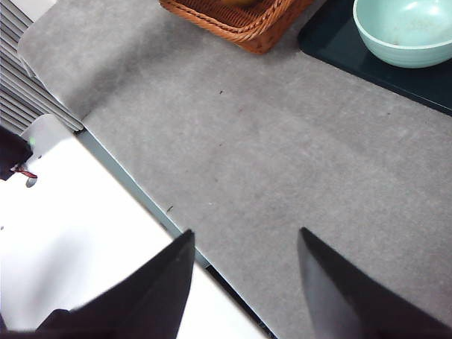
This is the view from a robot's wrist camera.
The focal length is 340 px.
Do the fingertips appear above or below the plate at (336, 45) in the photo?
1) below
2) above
1)

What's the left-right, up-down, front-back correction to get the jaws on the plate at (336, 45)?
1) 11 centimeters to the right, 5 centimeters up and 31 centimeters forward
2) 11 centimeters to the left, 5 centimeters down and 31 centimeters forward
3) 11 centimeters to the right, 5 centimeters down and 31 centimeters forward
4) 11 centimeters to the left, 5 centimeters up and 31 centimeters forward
1)

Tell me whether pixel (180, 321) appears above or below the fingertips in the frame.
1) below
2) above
1)

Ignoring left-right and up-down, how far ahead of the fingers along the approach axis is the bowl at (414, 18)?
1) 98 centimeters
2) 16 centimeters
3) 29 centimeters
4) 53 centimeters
3)

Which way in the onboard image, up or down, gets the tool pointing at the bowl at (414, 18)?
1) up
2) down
1)

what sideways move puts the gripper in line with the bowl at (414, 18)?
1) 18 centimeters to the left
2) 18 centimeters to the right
2)

